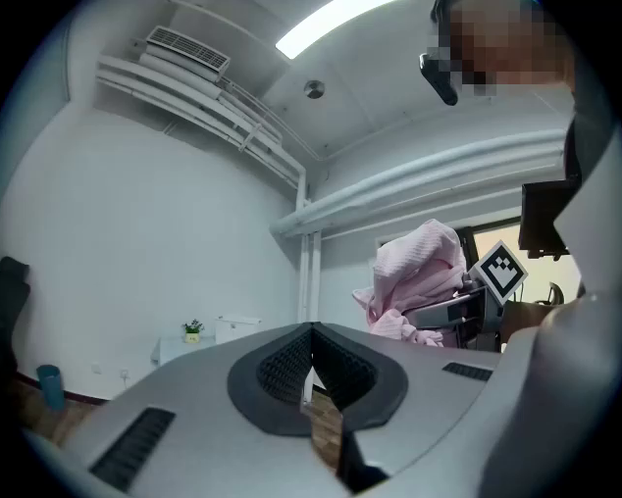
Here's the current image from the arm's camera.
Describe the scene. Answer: A wide-angle view shows a pale-walled room with pipes running along the walls and a bright light on the ceiling. Pink fabric is piled up on the right, near a black and white marker. A grey gripper with dark jaws fills the bottom of the view.
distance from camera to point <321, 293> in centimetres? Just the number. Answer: 150.0
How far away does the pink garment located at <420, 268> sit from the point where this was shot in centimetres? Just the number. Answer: 17.4
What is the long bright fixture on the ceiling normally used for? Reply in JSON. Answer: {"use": "lighting the room"}
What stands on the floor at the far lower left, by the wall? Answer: A blue bin
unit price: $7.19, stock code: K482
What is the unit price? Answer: The unit price is $7.19.
